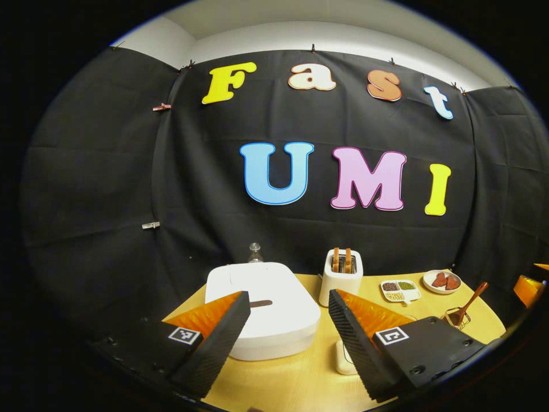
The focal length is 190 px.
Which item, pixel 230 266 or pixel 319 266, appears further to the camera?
pixel 319 266

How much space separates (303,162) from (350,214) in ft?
1.073

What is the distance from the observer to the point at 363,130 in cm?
68.3

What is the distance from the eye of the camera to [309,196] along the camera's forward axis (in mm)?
766

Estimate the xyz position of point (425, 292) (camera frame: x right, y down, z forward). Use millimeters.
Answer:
(593, 390, 457)

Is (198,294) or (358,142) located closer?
(198,294)

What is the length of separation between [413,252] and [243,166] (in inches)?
37.77

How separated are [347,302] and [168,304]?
115.2 cm

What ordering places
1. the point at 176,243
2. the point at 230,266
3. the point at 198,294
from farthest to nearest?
the point at 176,243 > the point at 198,294 > the point at 230,266

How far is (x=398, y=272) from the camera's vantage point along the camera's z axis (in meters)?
0.710

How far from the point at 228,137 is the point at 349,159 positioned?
564mm

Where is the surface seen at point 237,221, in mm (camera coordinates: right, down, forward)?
(-173, 78, 825)

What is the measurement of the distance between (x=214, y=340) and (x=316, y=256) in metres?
0.776

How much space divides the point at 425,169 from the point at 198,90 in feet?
4.259

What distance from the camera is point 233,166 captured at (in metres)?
0.810

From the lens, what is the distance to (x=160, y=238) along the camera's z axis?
84.0cm

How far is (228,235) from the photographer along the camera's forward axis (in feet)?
2.728

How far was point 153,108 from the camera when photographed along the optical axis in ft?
2.312

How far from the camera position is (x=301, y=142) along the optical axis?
749 mm

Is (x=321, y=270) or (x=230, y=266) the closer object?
(x=230, y=266)

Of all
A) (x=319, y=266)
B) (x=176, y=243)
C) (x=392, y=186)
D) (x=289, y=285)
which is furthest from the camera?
(x=176, y=243)

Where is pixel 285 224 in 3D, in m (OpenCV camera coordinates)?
(0.048, 0.090, 0.795)

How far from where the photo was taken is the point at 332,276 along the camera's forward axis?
0.479 m
